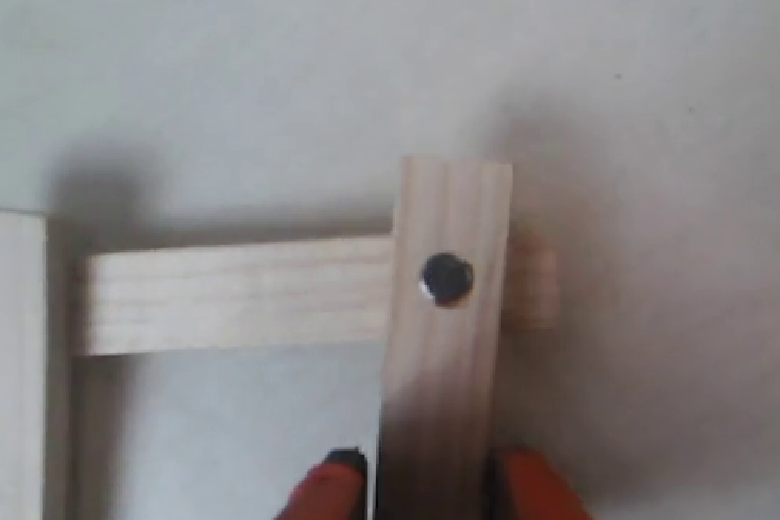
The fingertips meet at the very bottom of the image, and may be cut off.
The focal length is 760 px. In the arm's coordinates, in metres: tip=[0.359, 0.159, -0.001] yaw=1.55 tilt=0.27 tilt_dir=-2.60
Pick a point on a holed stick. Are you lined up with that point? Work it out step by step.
Holed stick: at (446, 351)
Where the gripper would land: (433, 505)
Gap right in the image ≈ 0.002 m
Gap up in the image ≈ 0.026 m
Image right, in the arm's axes = (cos(yaw), sin(yaw)) = (cos(1.55), sin(1.55)) = (0.021, 1.000)
Image up, in the arm's axes = (-sin(yaw), cos(yaw)) = (-1.000, 0.021)
Move = gap right × image right + gap up × image up = 0.002 × (0.021, 1.000) + 0.026 × (-1.000, 0.021) = (-0.026, 0.003) m
New position = tip + move = (0.359, 0.159) + (-0.026, 0.003) = (0.333, 0.162) m
Length of the move = √((-0.026)² + 0.003²) = 0.026 m
Lined up (within 0.02 m)? 0.026 ≥ 0.02, so no
